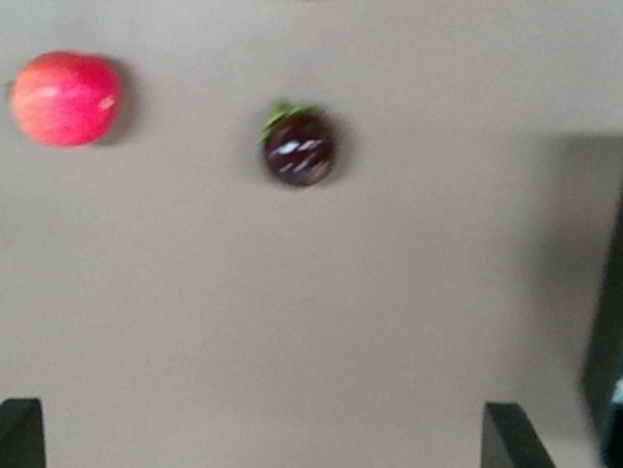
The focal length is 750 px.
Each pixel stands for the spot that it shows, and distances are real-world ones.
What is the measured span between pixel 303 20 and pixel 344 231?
6.85 inches

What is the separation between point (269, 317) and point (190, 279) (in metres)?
0.075

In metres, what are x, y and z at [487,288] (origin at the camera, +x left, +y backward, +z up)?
(-0.144, -0.614, -0.044)

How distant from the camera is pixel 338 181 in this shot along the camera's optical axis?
0.606m

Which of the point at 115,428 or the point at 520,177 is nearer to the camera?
the point at 520,177

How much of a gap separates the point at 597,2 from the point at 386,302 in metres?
0.288

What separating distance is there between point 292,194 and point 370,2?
16.7cm

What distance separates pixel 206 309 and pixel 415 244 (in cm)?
18.7

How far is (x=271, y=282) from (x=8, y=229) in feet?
0.778

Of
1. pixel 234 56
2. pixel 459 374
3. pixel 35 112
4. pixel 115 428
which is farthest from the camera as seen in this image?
pixel 115 428

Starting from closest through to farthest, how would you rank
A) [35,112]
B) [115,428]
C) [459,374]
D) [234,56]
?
[35,112], [234,56], [459,374], [115,428]

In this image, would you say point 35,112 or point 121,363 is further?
point 121,363

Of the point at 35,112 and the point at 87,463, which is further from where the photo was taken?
the point at 87,463

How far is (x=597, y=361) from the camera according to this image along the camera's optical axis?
1.916ft

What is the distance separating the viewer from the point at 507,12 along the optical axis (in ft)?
1.828

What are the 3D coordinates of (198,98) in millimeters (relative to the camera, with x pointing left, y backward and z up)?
(93, -603, 111)

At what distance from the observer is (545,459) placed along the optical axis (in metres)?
0.131

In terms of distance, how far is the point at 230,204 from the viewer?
2.038 ft

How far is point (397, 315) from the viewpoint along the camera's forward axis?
62.8 cm

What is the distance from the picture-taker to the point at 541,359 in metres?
0.624

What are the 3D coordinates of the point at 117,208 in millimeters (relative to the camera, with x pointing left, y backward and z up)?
(165, -635, 23)

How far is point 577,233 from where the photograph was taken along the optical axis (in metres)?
0.594

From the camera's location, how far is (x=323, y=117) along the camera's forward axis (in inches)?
22.19
